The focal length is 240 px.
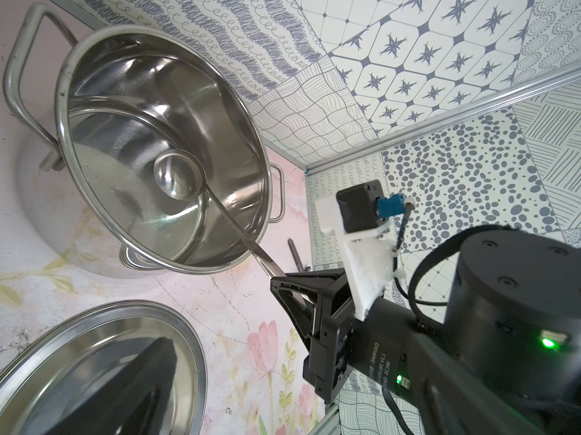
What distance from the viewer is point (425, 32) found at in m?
0.466

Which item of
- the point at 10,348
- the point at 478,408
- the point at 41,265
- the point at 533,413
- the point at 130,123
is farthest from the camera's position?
the point at 130,123

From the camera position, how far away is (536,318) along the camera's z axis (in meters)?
0.101

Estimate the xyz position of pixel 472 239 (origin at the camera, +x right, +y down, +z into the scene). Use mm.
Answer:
(102, 11, 137)

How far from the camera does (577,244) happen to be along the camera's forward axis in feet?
1.736

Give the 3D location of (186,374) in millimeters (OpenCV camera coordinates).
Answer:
(-161, 228, 385)

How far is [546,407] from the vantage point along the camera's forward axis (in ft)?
0.379

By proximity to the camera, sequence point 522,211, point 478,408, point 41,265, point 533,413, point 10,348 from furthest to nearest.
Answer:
point 522,211
point 41,265
point 10,348
point 533,413
point 478,408

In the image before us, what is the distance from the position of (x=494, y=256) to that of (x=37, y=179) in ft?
1.421

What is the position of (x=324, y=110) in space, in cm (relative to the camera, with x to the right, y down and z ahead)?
(9.1, -27.0, 65.0)

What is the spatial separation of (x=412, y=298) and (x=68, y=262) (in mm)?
379

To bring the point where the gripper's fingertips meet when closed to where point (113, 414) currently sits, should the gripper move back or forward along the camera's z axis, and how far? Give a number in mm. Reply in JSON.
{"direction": "back", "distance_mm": 31}

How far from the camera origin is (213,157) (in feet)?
1.450

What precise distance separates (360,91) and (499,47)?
0.287m

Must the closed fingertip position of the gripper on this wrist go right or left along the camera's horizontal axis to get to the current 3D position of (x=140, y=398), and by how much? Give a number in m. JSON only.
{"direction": "left", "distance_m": 0.046}

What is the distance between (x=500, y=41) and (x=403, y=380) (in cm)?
65.7

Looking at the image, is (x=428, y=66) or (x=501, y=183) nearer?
(x=428, y=66)

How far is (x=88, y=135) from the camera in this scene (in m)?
0.338

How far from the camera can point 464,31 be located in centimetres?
46.8

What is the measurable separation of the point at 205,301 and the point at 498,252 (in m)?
0.432

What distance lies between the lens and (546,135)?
589mm

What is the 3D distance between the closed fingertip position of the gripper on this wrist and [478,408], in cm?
5.8

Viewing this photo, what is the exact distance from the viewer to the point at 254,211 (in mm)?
392

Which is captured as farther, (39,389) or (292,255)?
(292,255)

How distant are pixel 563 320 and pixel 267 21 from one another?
1.656 ft

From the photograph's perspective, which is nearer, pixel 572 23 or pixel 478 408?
pixel 478 408

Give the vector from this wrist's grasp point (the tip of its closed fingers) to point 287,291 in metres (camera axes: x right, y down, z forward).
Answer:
(-0.003, 0.022, 0.153)
